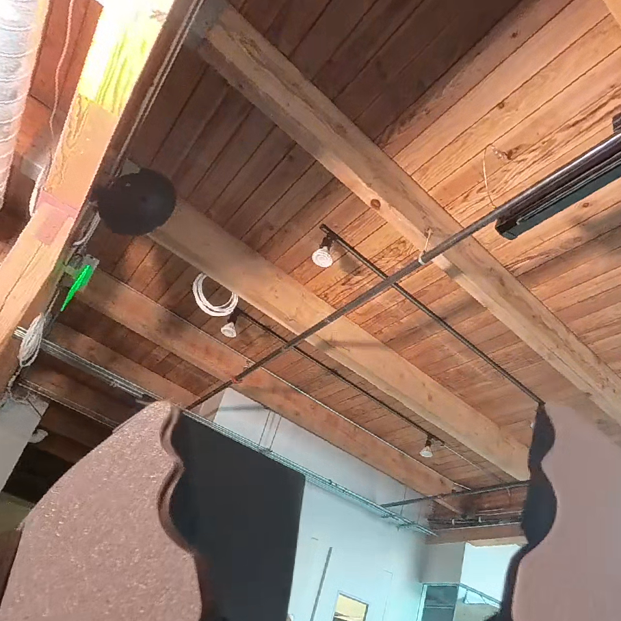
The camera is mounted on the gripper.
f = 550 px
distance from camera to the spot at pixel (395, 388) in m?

Roughly 4.14 meters

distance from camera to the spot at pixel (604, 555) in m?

Roughly 0.07 meters

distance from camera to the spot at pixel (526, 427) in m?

Roughly 4.53 meters

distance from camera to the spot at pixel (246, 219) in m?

Roughly 3.70 meters

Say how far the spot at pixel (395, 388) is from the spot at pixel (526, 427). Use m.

Roughly 1.36 meters

